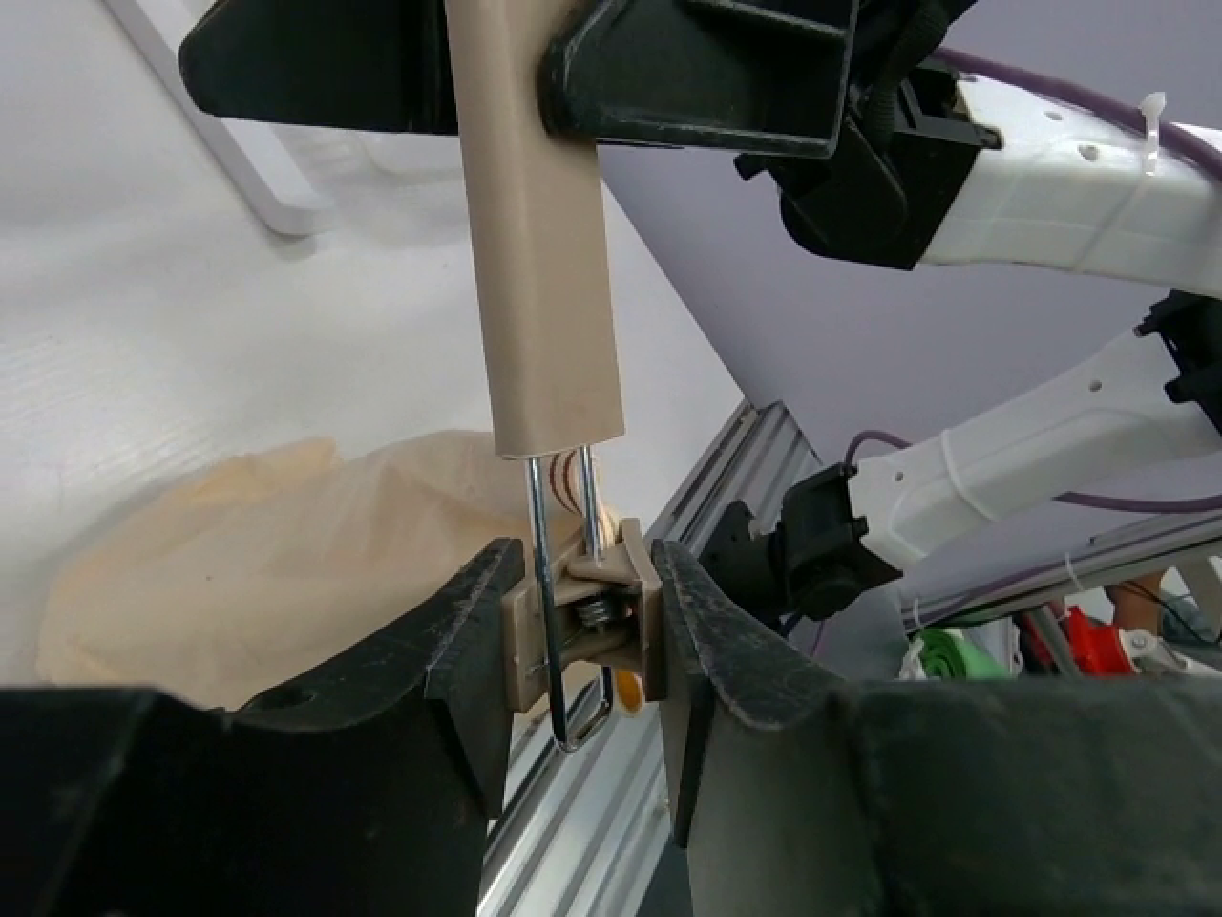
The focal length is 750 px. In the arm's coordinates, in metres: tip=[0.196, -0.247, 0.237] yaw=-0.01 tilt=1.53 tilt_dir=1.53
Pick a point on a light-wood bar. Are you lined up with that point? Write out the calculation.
Light-wood bar: pixel (545, 249)
Spot straight below the gripper: (587, 550)
Gap right in the image: about -0.043 m
Gap up in the image: about 0.022 m
Image right, in the arm's axes = (cos(yaw), sin(yaw)) = (cos(-0.01), sin(-0.01)) = (1.000, -0.010)
Image up, in the arm's axes = (-sin(yaw), cos(yaw)) = (0.010, 1.000)
Move = gap right * image right + gap up * image up = -0.043 * (1.000, -0.010) + 0.022 * (0.010, 1.000) = (-0.043, 0.022) m
New position = tip + move = (0.196, -0.247) + (-0.043, 0.022) = (0.153, -0.225) m
Length of the move = sqrt((-0.043)^2 + 0.022^2) = 0.048 m
Lined up (within 0.02 m)? 0.048 >= 0.02, so no
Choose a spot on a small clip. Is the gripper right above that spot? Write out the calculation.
Small clip: pixel (583, 621)
Spot straight below the gripper: (587, 550)
Gap right in the image: about -0.006 m
Gap up in the image: about -0.020 m
Image right, in the arm's axes = (cos(yaw), sin(yaw)) = (cos(-0.01), sin(-0.01)) = (1.000, -0.010)
Image up, in the arm's axes = (-sin(yaw), cos(yaw)) = (0.010, 1.000)
Move = gap right * image right + gap up * image up = -0.006 * (1.000, -0.010) + (-0.020) * (0.010, 1.000) = (-0.006, -0.020) m
New position = tip + move = (0.196, -0.247) + (-0.006, -0.020) = (0.190, -0.267) m
Length of the move = sqrt((-0.006)^2 + (-0.020)^2) = 0.021 m
Lined up (within 0.02 m)? 0.021 >= 0.02, so no
